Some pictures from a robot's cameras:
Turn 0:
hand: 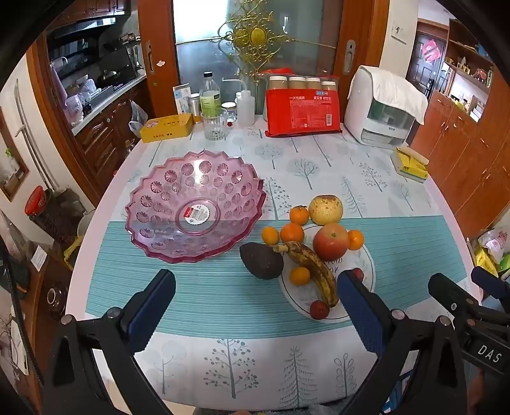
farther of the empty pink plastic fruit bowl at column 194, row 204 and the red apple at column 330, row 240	empty pink plastic fruit bowl
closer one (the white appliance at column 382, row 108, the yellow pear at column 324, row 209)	yellow pear
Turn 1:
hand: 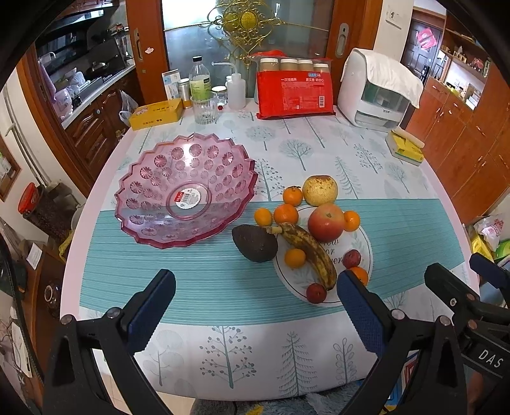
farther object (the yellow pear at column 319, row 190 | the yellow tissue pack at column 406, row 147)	yellow tissue pack
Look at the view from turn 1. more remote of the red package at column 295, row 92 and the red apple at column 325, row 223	red package
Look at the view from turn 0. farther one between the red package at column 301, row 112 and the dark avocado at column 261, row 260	red package
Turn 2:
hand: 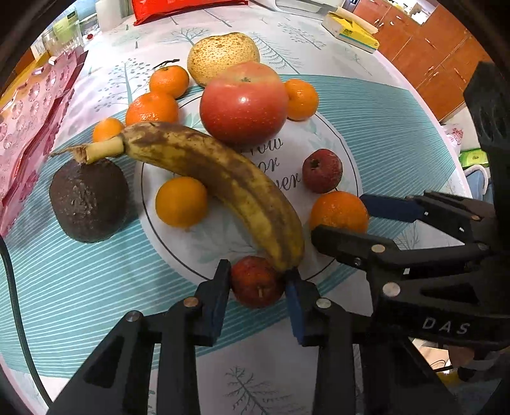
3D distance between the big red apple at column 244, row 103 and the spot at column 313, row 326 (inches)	4.3
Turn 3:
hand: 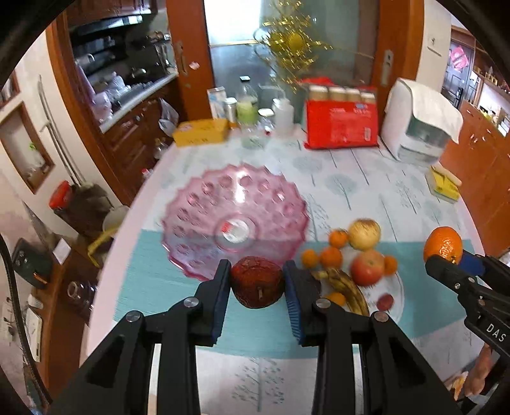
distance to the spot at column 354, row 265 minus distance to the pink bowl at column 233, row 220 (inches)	-4.5
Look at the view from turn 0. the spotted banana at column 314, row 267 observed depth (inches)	12.4
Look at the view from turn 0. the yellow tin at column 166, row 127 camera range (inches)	22.5
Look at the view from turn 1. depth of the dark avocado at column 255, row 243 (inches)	11.4
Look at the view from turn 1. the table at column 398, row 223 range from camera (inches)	14.9
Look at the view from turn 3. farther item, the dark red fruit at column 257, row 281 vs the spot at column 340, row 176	spot at column 340, row 176
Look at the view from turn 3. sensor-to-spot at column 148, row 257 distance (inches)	15.1
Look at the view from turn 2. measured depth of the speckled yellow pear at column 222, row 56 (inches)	4.9
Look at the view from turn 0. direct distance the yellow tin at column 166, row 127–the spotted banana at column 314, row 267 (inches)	24.1
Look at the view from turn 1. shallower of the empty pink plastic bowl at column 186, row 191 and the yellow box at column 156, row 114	empty pink plastic bowl
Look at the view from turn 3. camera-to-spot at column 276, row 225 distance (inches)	15.4
